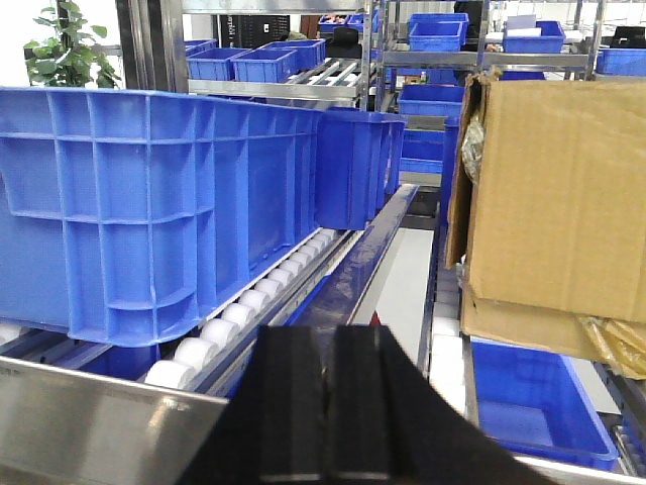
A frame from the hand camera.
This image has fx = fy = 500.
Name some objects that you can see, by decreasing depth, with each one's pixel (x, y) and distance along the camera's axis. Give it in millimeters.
large blue plastic bin: [535, 402], 1277 mm
large blue plastic bin: [357, 162], 767 mm
brown cardboard box: [551, 229], 392 mm
large blue plastic bin: [126, 217], 354 mm

